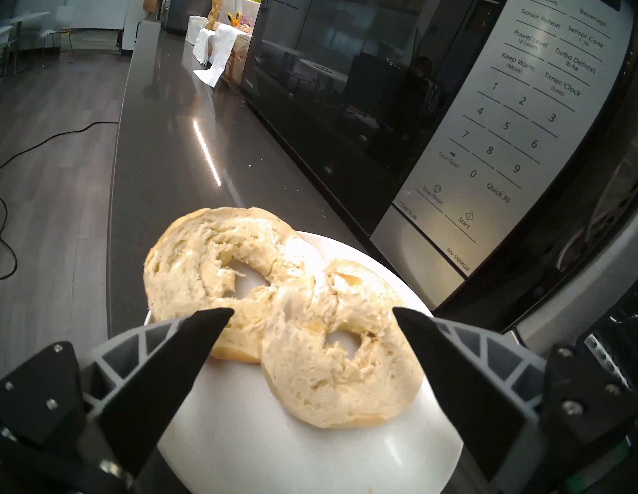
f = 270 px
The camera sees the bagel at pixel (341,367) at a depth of 13 centimeters.
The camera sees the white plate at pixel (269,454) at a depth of 11 centimeters.
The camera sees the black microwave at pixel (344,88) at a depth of 26 centimeters.
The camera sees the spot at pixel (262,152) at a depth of 34 centimeters.
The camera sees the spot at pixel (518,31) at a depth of 13 centimeters.
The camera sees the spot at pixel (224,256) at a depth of 15 centimeters.
